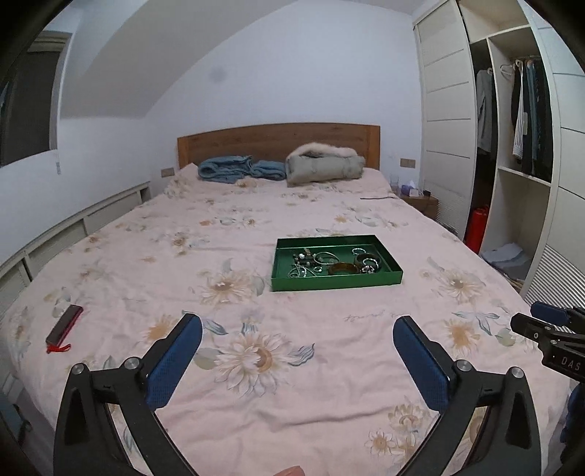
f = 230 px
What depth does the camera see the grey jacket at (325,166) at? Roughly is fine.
About 1.42 metres from the camera.

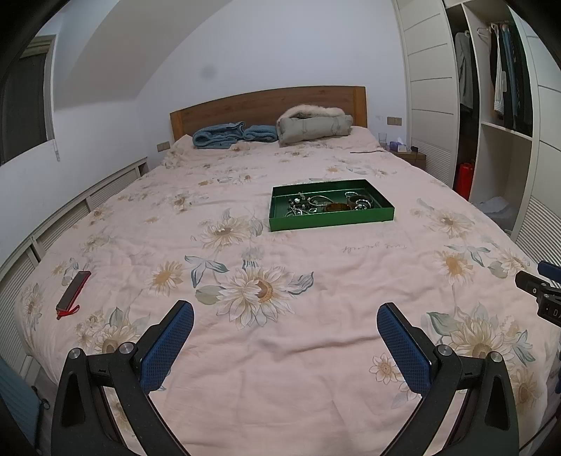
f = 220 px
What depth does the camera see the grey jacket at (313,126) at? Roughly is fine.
About 1.34 metres from the camera.

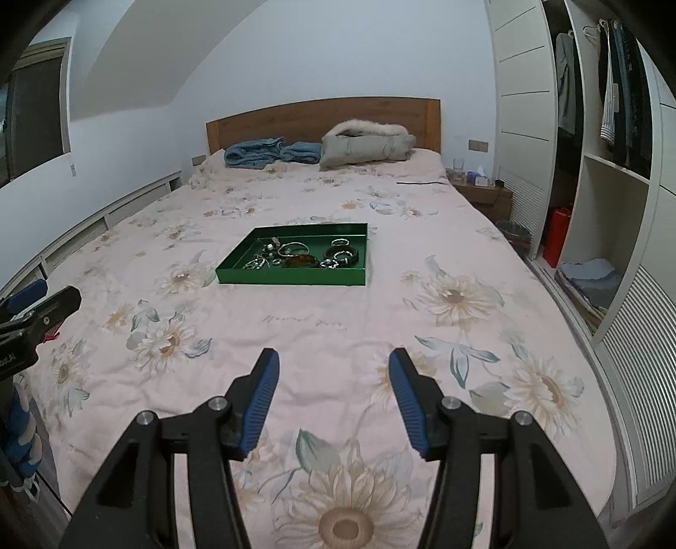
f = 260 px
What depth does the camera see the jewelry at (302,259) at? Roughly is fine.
About 0.54 metres from the camera.

